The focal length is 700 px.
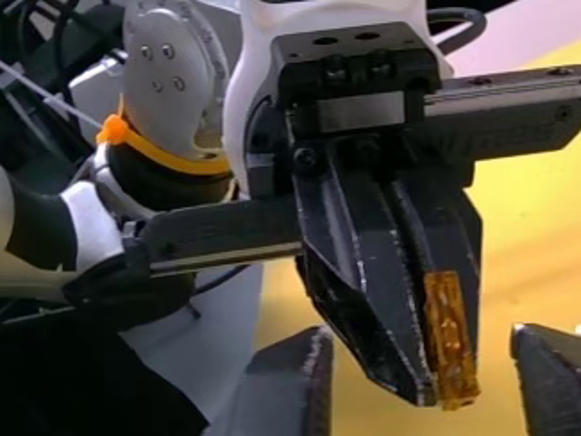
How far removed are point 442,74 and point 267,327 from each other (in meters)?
0.264

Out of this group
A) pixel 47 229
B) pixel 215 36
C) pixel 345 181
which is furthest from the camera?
pixel 47 229

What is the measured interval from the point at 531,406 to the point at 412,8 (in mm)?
118

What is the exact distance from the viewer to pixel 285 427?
7.0 cm

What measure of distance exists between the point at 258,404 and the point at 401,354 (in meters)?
0.041

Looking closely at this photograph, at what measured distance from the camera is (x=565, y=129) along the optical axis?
0.551 ft

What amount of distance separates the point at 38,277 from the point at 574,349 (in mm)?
308

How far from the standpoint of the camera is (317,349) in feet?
0.289

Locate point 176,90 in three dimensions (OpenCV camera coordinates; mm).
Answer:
(-44, -48, 284)

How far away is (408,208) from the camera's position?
0.146 metres

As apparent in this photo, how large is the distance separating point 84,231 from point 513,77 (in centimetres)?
24.7

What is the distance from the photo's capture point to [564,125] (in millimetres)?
167

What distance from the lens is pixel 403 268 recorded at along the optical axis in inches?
4.90

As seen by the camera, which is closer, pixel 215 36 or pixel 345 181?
pixel 345 181

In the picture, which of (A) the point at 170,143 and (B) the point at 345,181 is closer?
(B) the point at 345,181

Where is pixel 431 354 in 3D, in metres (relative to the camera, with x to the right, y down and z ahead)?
(0.022, 0.022, 0.110)

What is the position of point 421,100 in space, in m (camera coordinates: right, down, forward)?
(0.030, -0.027, 0.166)

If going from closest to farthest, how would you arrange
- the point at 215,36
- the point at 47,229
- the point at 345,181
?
the point at 345,181
the point at 215,36
the point at 47,229

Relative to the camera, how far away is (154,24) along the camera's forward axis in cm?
27.3

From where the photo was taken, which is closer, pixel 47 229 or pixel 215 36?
pixel 215 36

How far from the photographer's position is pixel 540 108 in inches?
6.47

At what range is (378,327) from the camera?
4.57 inches

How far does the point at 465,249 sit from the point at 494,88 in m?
0.054
